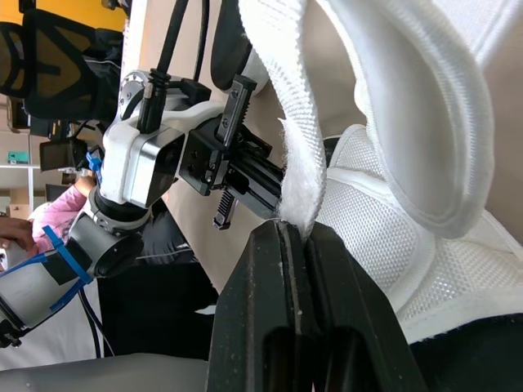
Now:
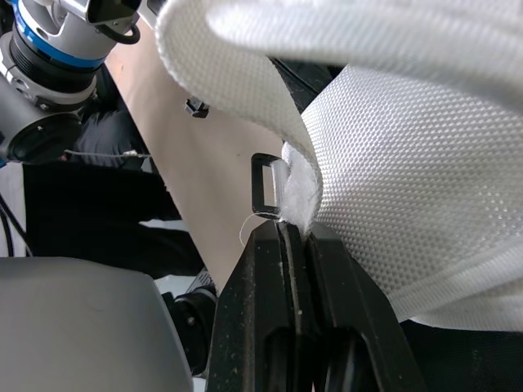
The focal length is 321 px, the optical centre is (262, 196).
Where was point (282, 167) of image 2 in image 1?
hidden
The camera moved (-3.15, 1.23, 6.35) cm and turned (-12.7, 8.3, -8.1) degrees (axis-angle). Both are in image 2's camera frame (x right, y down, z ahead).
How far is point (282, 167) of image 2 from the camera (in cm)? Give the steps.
Match in image 1: hidden, so can't triangulate
Depth by eye ≈ 10.9 cm
